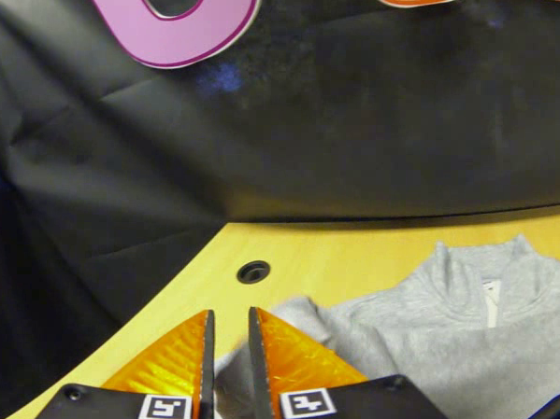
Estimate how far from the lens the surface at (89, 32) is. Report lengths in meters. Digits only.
0.30
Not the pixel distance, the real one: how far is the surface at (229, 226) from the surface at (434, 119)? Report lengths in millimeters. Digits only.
417
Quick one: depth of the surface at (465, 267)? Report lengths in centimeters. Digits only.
31
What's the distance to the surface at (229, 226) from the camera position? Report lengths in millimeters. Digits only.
574
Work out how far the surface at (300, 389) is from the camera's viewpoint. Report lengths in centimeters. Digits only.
8
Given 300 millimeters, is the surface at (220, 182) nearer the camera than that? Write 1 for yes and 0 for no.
0
